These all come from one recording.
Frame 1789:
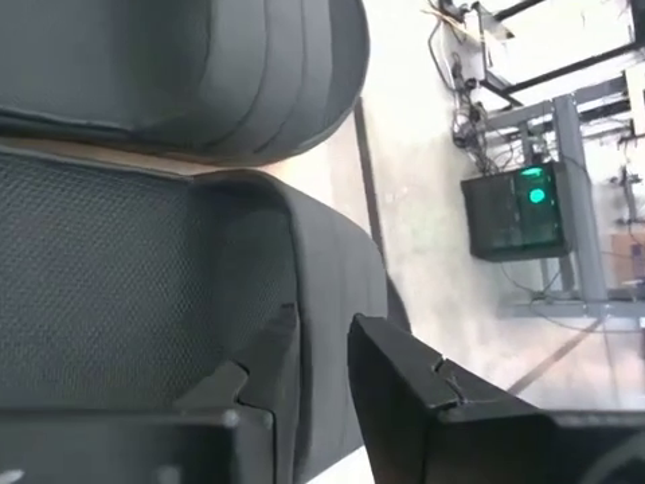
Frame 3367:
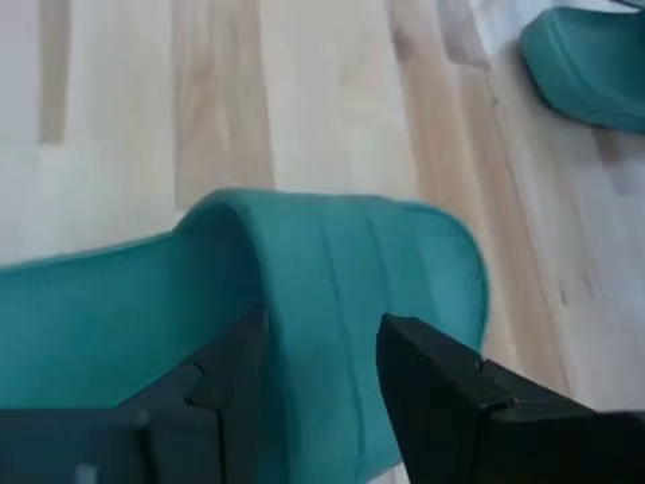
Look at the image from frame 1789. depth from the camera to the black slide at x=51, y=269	103 mm
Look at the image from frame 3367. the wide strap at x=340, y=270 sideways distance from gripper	right by 8 mm
